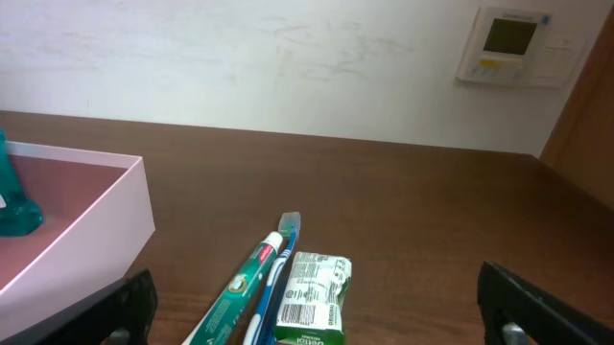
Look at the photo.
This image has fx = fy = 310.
Determine whether the blue bottle is within 60 cm of the end-effector fingertips.
Answer:
yes
Is the fingertip distance to the toothbrush at (289, 229) shorter than 21 cm?
Answer:
no
the depth at the green packet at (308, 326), in centimeters? Just the number.
Answer:
23.2
What lateral and vertical jog brings the TCP onto the line toward the green packet, in centimeters? Just the number. Count right and up as positive.
Answer:
+0.3, -13.1
